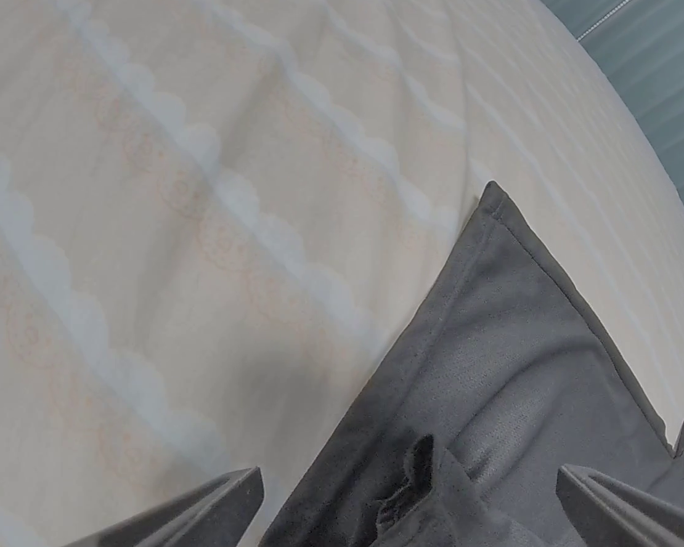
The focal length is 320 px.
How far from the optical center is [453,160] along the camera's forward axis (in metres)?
0.198

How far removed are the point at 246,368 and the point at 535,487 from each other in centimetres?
16.7

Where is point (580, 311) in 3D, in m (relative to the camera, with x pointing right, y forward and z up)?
(0.177, 0.196, -0.024)

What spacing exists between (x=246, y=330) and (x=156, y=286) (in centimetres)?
3.7

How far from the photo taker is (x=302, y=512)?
99mm

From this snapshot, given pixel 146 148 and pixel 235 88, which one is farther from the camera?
pixel 235 88

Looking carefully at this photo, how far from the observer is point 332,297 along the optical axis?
13.8 centimetres

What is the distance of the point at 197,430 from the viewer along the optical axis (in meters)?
0.102

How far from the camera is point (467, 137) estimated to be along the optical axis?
0.216 m

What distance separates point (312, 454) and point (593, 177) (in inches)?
16.84

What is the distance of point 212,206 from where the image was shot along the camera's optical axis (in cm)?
13.3

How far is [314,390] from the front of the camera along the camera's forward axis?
0.121m

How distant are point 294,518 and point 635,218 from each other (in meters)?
0.546

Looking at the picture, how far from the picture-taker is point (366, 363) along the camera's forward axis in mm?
133

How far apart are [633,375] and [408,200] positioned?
0.262 meters

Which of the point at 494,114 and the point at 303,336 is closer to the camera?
the point at 303,336

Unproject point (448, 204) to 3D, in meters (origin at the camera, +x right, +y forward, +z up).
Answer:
(0.062, 0.182, 0.042)

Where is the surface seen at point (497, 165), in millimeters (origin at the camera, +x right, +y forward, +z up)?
(116, 224, 87)

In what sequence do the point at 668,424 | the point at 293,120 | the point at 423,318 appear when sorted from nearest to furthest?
1. the point at 423,318
2. the point at 293,120
3. the point at 668,424

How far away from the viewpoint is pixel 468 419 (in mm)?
131

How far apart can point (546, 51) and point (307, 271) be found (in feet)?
2.086

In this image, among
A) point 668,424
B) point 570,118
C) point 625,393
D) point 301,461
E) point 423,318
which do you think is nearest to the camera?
point 301,461
